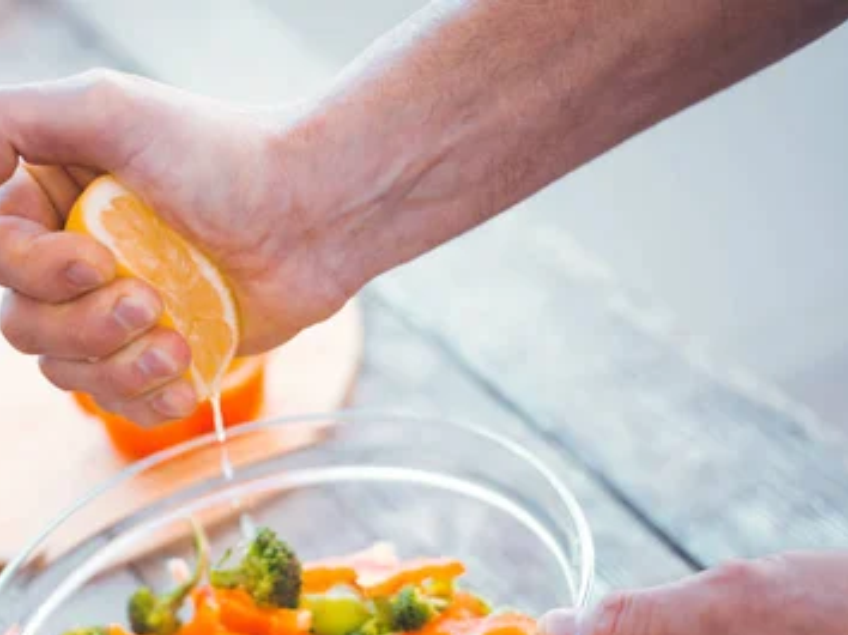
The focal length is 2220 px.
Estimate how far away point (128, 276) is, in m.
0.80
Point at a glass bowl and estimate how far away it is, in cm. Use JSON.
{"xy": [315, 518], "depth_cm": 89.4}
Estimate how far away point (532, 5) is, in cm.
81.3
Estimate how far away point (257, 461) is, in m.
0.88
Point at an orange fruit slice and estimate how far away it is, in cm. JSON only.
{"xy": [166, 274], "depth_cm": 82.1}
